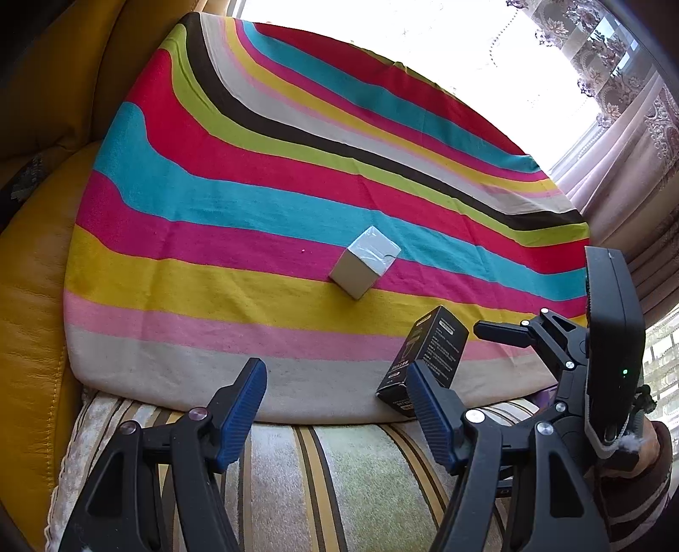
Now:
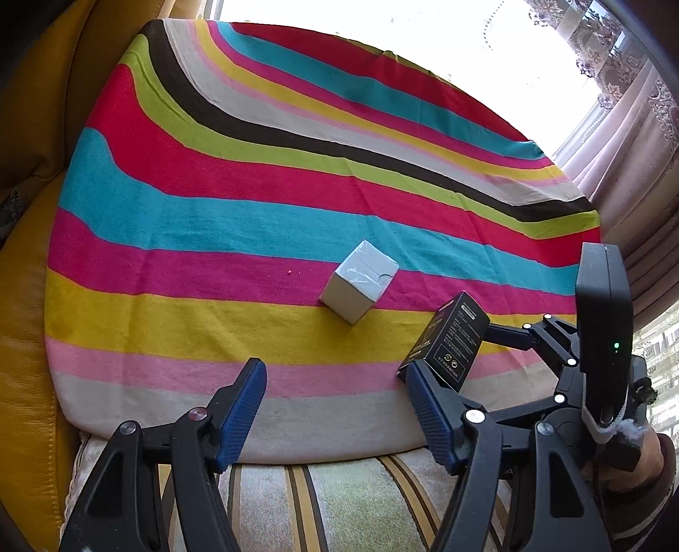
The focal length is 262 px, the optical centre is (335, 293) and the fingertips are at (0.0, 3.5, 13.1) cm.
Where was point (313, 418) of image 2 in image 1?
[320, 379]
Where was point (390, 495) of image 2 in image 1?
[392, 455]
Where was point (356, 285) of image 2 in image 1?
[365, 260]
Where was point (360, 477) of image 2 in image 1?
[364, 439]
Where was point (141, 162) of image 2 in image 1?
[170, 143]
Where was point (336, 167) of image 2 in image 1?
[345, 166]
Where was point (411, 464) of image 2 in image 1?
[409, 432]
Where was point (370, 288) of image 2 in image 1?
[376, 264]
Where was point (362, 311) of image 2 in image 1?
[365, 288]
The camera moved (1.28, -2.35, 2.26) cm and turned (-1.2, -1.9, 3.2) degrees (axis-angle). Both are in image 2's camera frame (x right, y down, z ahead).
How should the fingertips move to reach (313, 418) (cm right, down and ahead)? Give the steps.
Match in image 1: (320, 379)
Lens distortion: too large to triangulate
Depth by eye ≈ 15.4 cm
Right of the camera ≈ -1.4 cm
Down from the camera ≈ 8.0 cm
From the fingertips = (right, down, depth) − fingertips = (-1.4, 8.0, 15.4) − (0.0, 3.5, 13.1) = (-1.4, 4.5, 2.3) cm
Between the fingers? no
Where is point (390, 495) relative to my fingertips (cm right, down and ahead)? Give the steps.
Match in image 1: (392, 455)
Lens distortion: too large to triangulate
Depth by eye ≈ 11.7 cm
Right of the camera ≈ 3.2 cm
Down from the camera ≈ 11.7 cm
From the fingertips = (right, down, depth) − fingertips = (3.2, 11.7, 11.7) − (0.0, 3.5, 13.1) = (3.2, 8.2, -1.4) cm
Between the fingers? no
